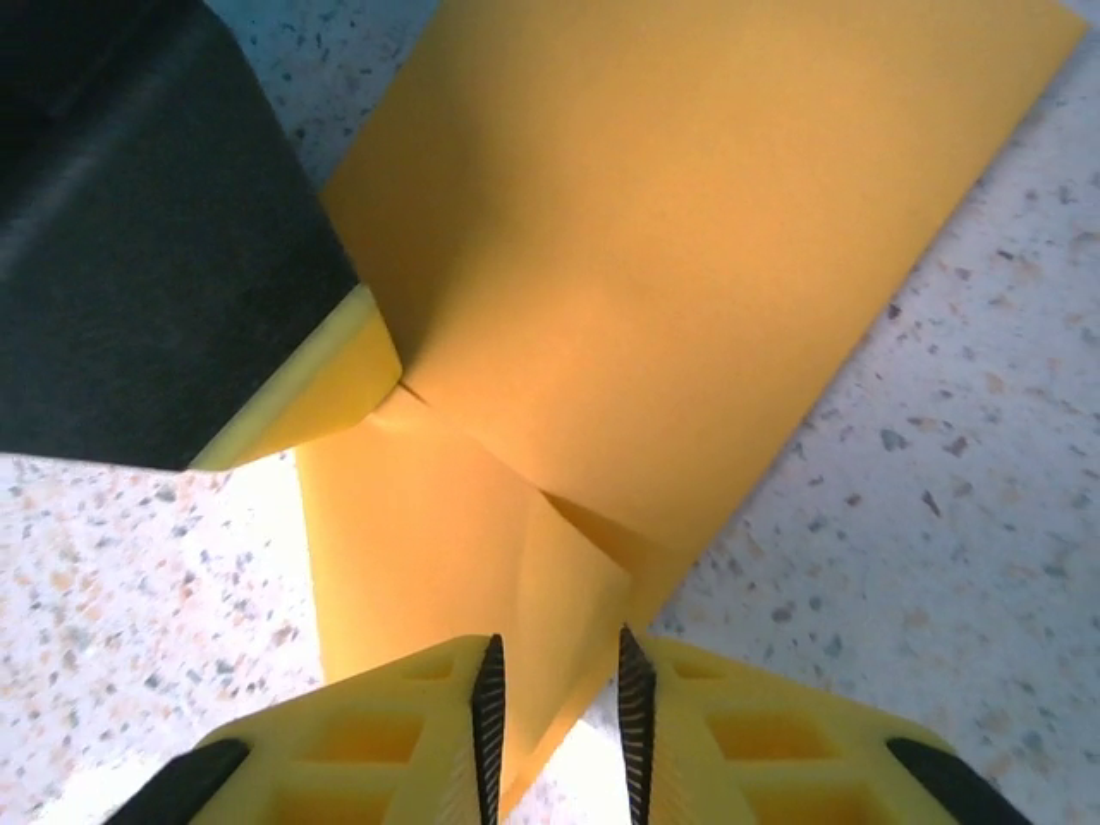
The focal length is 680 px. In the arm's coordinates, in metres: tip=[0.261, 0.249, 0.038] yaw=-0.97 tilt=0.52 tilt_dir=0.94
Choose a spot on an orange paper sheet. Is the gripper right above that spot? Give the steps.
Orange paper sheet: pixel (628, 219)
Where the gripper would land: (590, 617)
Gap right in the picture ≈ 0.008 m
Gap up in the picture ≈ 0.071 m
Picture right, in the arm's axes = (cos(yaw), sin(yaw)) = (cos(-0.97), sin(-0.97)) = (0.565, -0.825)
Picture up, in the arm's axes = (-sin(yaw), cos(yaw)) = (0.825, 0.565)
Move = gap right * picture right + gap up * picture up = 0.008 * (0.565, -0.825) + 0.071 * (0.825, 0.565) = (0.063, 0.034) m
Goal = tip + move = (0.261, 0.249) + (0.063, 0.034) = (0.324, 0.283) m
Length of the move = sqrt(0.063^2 + 0.034^2) = 0.072 m
Lined up (within 0.02 m)? 0.072 >= 0.02, so no
